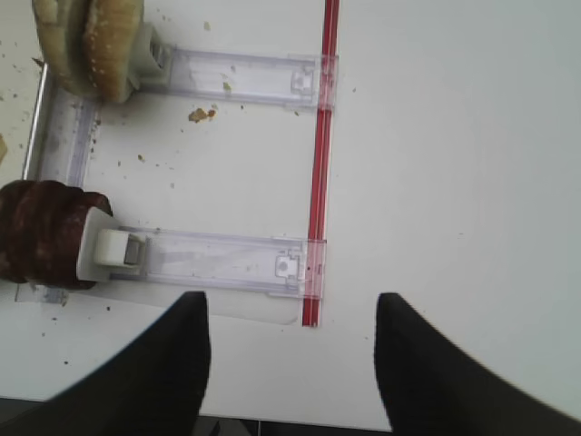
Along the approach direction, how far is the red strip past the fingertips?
The remaining forward travel before the fingers are even with the red strip is 145 millimetres.
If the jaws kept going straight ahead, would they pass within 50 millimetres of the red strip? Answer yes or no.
No.
